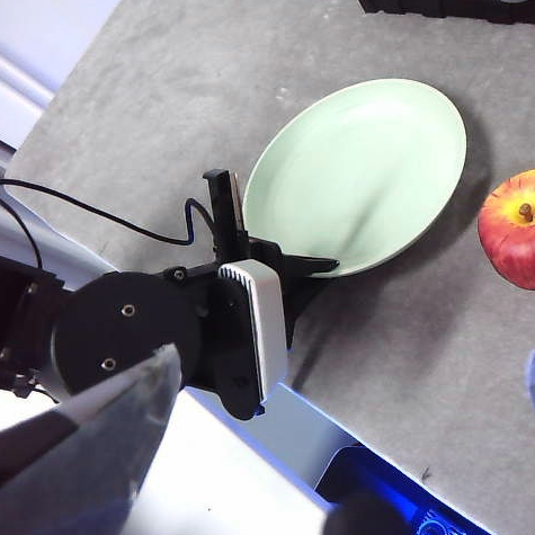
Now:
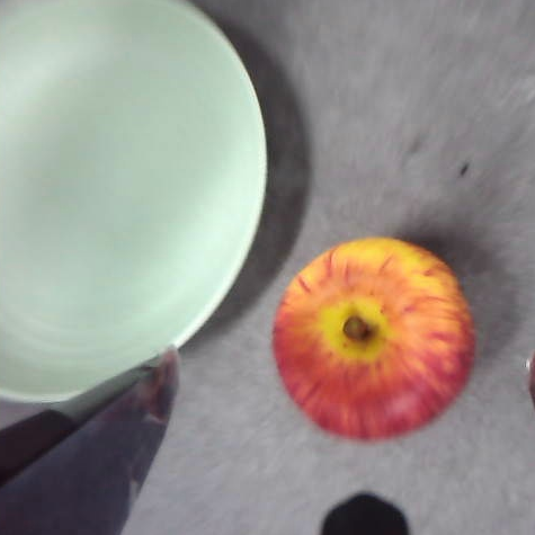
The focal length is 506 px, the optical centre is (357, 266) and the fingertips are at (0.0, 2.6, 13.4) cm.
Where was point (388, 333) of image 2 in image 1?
out of view
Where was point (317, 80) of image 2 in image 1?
[490, 119]
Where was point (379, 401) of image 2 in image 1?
out of view
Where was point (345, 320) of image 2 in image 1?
[520, 206]
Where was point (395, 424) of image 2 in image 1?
out of view
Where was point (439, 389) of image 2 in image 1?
out of view
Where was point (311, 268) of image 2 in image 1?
[498, 187]
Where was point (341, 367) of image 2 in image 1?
[519, 228]
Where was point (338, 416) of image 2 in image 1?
[518, 251]
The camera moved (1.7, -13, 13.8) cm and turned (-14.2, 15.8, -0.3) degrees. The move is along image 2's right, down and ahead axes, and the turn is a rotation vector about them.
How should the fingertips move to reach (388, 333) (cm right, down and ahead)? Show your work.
In image 1: out of view, so can't triangulate
Depth by eye ≈ 16.0 cm
Right of the camera = (x - centre x) × depth / focal length = (388 - 357) × 16.0 / 506 = 1.0 cm
Down from the camera = (y - centre y) × depth / focal length = (333 - 266) × 16.0 / 506 = 2.1 cm
Offset = (right, down, depth) - fingertips = (1.0, 2.1, 16.0) - (0.0, 2.6, 13.4) = (1.0, -0.5, 2.6) cm
Between the fingers? no
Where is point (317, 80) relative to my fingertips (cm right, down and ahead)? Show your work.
In image 1: (490, 119)
Lens distortion: small
Corrected for the turn = (490, 119) rotated by (14.2, -15.8, 0.3) degrees = (355, -23)
Shift in y = -23 - 80 = -103 px
Pixels from centre = -23 - 266 = -289 px
Depth = (focal length × move down - pixels from centre × move ahead) / shift = (506 × (-13) - (-289) × 13.8) / (-103) = (-6578 - (-3988.2)) / (-103) = -2589.8 / (-103) = 25.1 cm
Right of the camera = (x - centre x) × depth / focal length = (317 - 357) × 25.1 / 506 = -2.0 cm
Down from the camera = (y - centre y) × depth / focal length = (80 - 266) × 25.1 / 506 = -9.2 cm
Offset = (right, down, depth) - fingertips = (-2.0, -9.2, 25.1) - (0.0, 2.6, 13.4) = (-2.0, -11.8, 11.7) cm
Between the fingers? no
